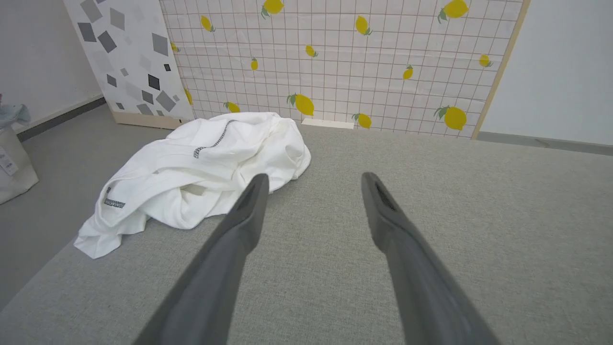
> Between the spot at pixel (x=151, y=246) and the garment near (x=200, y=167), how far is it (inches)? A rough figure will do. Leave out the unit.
4
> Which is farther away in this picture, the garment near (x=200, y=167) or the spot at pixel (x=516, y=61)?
spot at pixel (x=516, y=61)
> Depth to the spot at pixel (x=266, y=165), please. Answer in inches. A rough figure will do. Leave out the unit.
10
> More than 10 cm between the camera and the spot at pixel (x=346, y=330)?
Yes
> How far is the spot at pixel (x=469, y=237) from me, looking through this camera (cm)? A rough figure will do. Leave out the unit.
25
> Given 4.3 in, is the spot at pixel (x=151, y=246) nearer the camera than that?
No
